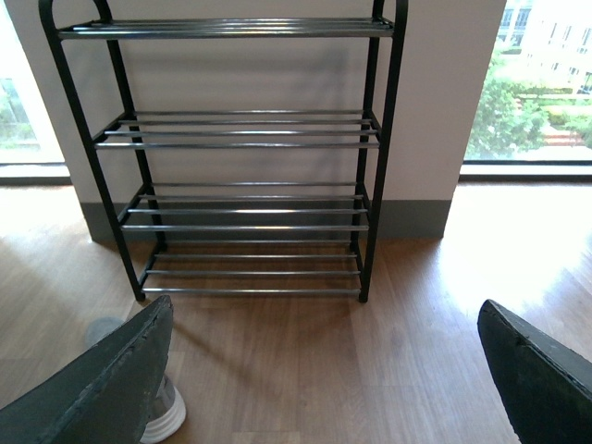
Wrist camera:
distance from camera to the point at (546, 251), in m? ~0.947 m
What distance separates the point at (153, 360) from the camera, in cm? ~8.7 cm
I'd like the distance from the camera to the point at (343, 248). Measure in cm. ~95.1 cm
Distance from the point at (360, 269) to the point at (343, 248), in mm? ~110 mm
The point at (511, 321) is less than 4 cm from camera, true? no
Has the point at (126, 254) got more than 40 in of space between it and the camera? no
